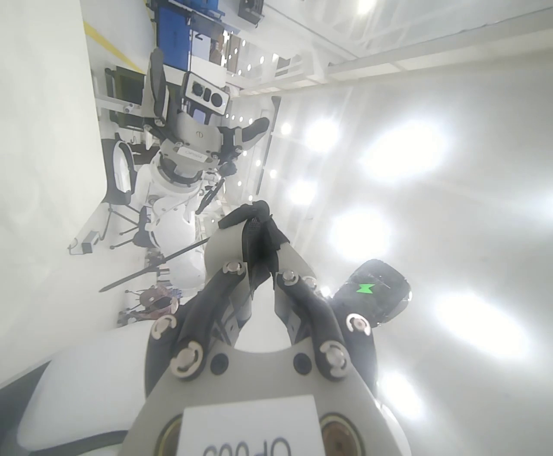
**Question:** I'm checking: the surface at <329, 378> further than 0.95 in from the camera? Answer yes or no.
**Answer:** Yes.

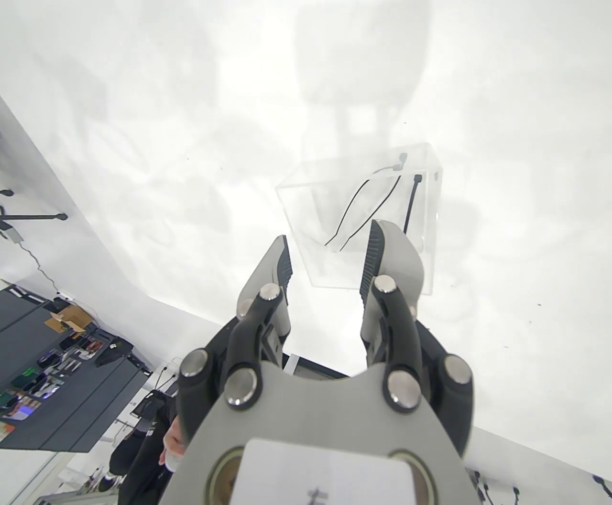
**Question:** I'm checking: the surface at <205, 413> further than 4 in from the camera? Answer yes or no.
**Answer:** No.

